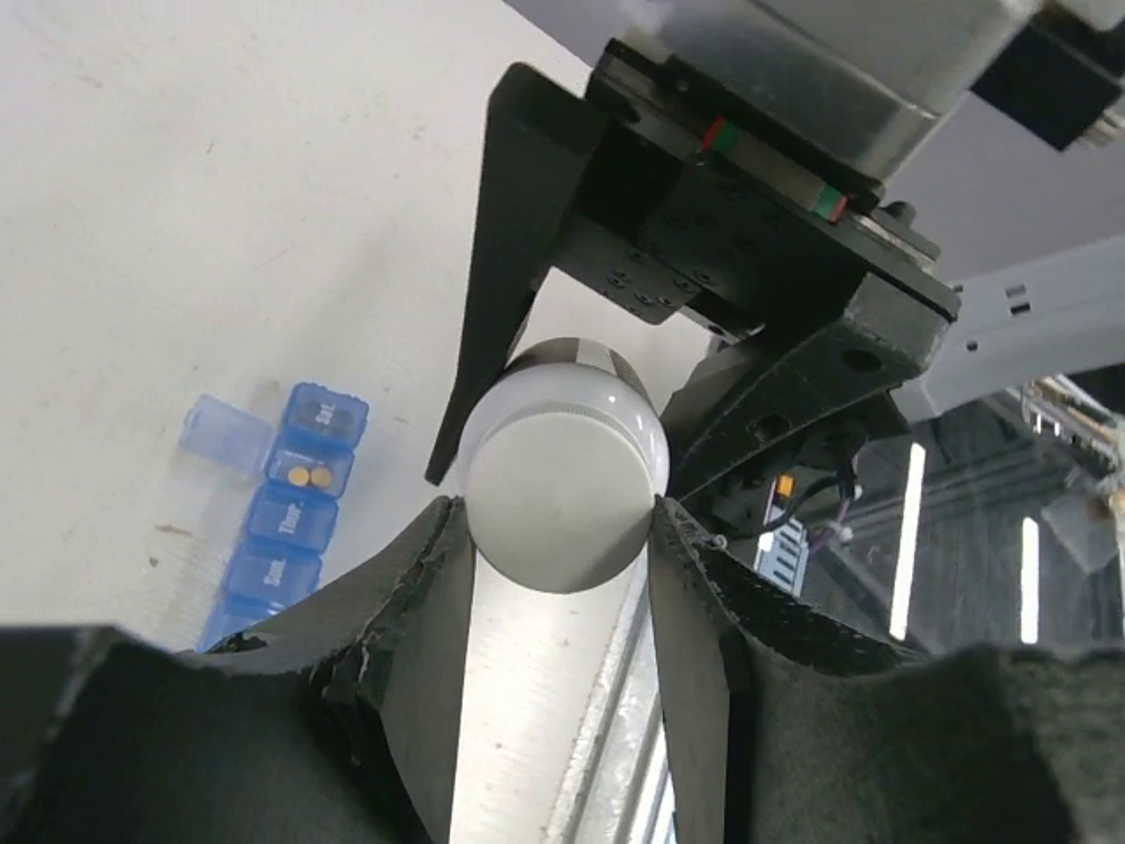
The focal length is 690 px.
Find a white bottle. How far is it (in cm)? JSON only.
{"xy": [565, 447], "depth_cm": 13.6}
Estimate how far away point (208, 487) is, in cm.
33.8
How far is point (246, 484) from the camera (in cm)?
34.6
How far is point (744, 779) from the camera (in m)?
0.067
